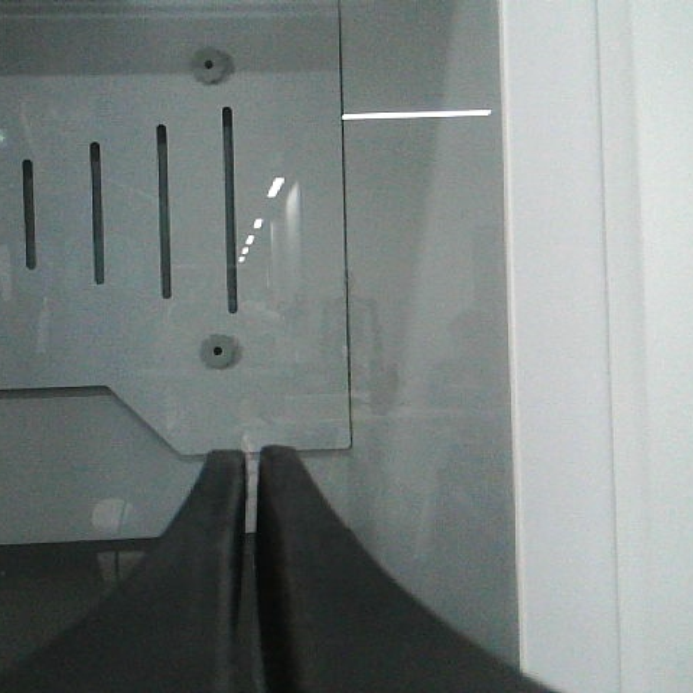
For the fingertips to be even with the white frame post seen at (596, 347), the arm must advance 19.6 cm.
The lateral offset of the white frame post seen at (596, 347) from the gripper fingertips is 15.9 cm to the right.
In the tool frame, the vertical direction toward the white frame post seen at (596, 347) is down.
